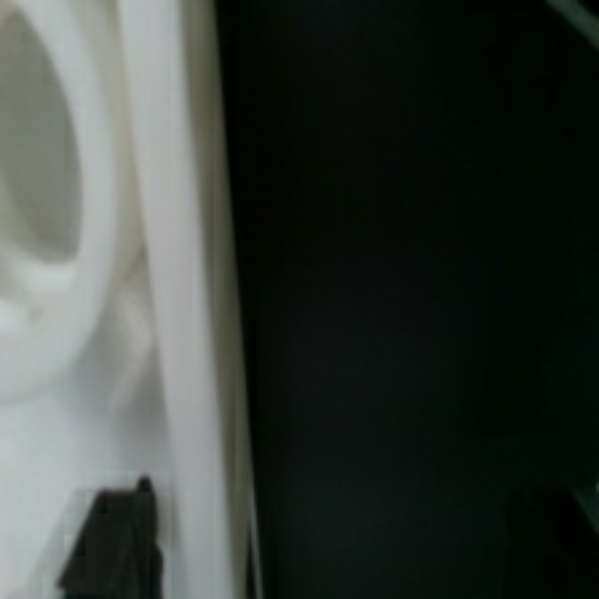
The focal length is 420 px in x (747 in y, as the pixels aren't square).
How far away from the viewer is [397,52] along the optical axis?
0.078 metres

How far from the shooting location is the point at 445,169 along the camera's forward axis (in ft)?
0.273

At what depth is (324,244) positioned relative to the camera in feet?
0.278

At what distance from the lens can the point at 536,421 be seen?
9.5cm

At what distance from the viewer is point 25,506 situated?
0.296 feet

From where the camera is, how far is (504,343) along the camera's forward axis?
0.091m

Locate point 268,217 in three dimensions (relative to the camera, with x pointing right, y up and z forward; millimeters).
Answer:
(-7, 9, 83)

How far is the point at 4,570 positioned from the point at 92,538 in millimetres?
38

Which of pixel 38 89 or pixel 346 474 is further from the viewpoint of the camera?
pixel 346 474

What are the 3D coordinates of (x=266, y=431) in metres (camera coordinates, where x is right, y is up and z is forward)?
(-0.008, -0.017, 0.092)

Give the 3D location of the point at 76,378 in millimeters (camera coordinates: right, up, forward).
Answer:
(-46, -10, 86)

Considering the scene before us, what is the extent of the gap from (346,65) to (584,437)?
0.073 meters

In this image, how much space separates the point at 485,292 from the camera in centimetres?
8.9

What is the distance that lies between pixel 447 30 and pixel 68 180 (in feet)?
0.234

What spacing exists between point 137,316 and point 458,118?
0.219 feet

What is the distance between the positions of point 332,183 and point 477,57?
0.098 feet

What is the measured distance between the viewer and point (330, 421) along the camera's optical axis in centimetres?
9.3

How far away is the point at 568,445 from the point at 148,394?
94 mm

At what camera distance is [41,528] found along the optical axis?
0.300 feet
